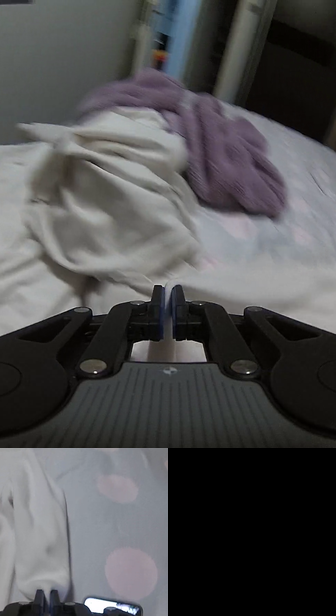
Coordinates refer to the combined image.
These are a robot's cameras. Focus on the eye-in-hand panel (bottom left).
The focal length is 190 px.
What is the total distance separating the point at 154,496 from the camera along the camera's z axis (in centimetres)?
32.7

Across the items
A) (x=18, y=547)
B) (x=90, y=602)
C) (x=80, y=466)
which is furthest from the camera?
(x=80, y=466)

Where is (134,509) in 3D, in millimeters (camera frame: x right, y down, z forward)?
(83, -37, 304)

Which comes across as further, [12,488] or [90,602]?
[12,488]

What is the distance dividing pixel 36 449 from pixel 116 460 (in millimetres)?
175

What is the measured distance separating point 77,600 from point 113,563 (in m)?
0.069

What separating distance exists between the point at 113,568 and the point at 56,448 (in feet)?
0.955

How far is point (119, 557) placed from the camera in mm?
254

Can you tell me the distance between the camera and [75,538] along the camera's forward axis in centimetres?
26.6

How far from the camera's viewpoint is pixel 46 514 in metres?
0.273

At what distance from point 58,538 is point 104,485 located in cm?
14.0

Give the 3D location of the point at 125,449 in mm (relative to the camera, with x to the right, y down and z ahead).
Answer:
(103, -193, 408)

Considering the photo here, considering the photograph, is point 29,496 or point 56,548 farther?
point 29,496

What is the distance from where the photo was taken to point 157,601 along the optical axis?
22.5 cm

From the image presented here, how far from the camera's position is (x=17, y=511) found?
27.5cm

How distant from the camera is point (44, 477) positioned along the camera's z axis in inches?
12.79

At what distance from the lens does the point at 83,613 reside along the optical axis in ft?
0.289
